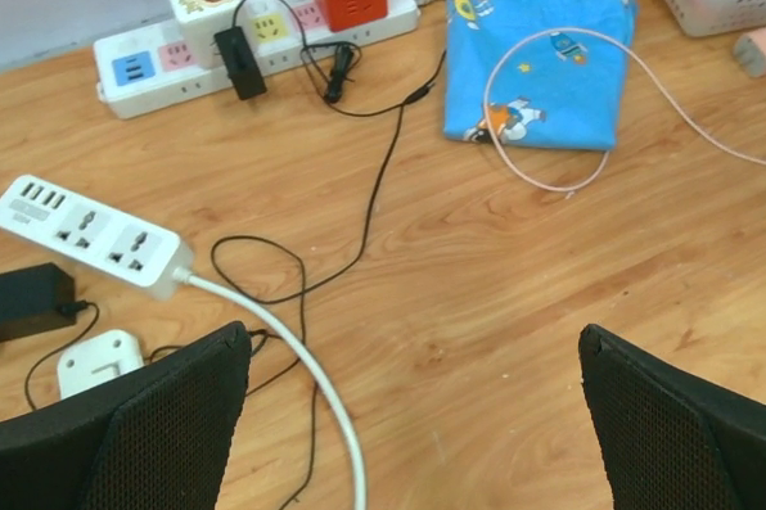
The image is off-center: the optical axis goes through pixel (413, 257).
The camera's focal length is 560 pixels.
Suppose the fingertips of the gripper sit at the origin. Along the camera axes, x right, y down, z forward, where is the white adapter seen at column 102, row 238, in inches?
[-9.5, -1.3, 11.0]

Tell me the x, y, z offset in inches from the gripper's fingertips to the black plug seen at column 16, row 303, along camera axes x right, y down, z forward.
[-11.5, 0.6, 10.1]

